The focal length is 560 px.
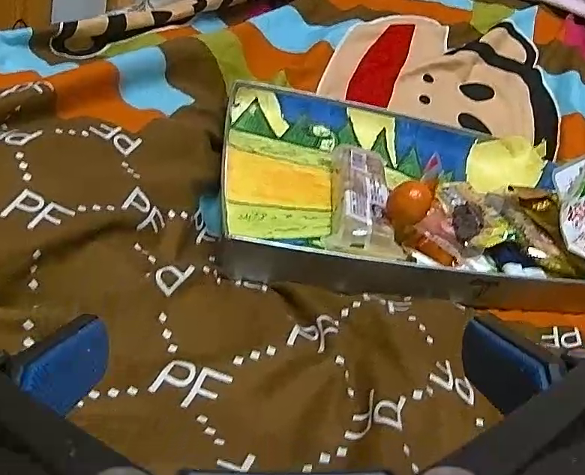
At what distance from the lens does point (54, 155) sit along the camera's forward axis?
311 mm

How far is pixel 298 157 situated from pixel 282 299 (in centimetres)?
20.0

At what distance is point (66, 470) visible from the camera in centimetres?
6.3

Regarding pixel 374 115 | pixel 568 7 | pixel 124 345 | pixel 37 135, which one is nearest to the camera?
pixel 124 345

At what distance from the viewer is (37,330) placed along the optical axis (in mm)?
246

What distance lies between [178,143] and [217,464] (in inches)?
10.03

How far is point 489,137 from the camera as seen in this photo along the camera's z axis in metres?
0.59

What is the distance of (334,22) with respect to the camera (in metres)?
0.73

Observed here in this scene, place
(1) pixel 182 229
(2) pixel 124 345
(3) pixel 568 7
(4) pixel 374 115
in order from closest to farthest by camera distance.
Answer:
(2) pixel 124 345 < (1) pixel 182 229 < (4) pixel 374 115 < (3) pixel 568 7

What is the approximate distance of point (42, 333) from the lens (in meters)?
0.25

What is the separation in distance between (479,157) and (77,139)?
42.5 cm

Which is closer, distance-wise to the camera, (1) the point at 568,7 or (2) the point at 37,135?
(2) the point at 37,135

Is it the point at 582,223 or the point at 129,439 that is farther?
the point at 582,223

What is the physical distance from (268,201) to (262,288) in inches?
4.15

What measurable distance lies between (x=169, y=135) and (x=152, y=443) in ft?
0.81

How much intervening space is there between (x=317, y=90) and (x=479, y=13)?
30.6 cm

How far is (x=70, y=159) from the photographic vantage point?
318mm

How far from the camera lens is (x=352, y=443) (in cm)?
24.0

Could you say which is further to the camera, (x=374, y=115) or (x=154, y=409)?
(x=374, y=115)

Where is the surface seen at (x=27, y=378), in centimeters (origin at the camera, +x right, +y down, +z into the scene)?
(-5.0, 2.8, 9.6)

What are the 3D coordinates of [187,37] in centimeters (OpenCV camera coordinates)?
(-10.3, -19.3, 51.0)

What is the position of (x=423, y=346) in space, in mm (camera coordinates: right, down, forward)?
(73, 62, 302)

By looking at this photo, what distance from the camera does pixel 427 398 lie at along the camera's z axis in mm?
269
